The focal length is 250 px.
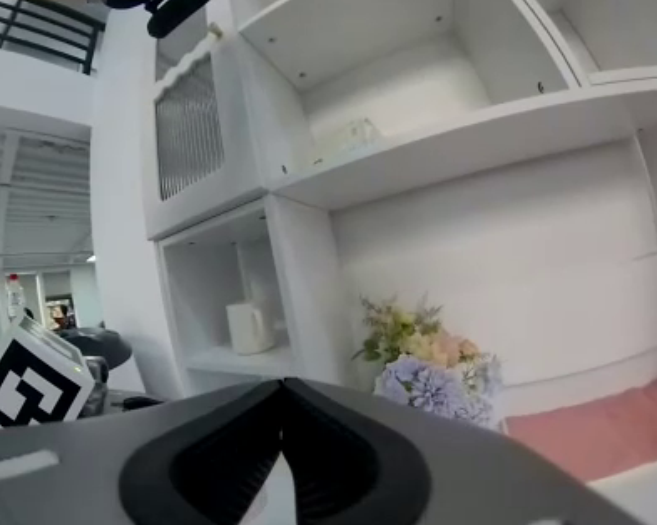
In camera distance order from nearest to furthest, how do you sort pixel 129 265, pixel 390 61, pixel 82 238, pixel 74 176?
pixel 390 61, pixel 129 265, pixel 74 176, pixel 82 238

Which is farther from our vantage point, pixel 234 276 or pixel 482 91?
pixel 234 276

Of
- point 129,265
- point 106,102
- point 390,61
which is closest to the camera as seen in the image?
point 390,61

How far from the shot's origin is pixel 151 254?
32.78 inches

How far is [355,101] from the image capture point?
519 millimetres

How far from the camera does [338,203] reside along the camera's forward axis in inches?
19.21

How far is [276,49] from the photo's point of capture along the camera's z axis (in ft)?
1.327

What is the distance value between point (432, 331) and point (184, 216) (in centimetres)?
49.4

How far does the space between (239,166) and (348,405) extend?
0.336 m

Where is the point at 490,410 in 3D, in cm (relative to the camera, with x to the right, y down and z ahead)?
(18.7, 16.4, 24.4)

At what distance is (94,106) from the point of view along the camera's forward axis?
1.114 metres

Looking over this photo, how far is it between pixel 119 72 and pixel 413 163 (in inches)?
68.07

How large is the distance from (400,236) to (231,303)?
16.48 inches

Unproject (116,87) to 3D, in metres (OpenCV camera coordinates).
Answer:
(-1.173, -1.019, 0.958)

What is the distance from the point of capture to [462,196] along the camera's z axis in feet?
1.541

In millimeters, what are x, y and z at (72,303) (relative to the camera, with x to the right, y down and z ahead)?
(-6391, 1078, 4428)

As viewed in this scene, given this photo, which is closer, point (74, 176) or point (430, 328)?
point (430, 328)

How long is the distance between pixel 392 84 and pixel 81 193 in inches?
136.85

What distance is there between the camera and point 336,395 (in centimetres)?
9.3

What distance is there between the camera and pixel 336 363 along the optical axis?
431mm

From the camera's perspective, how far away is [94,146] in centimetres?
109.2

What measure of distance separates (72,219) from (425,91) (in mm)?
4551

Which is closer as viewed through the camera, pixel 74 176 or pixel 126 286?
pixel 126 286
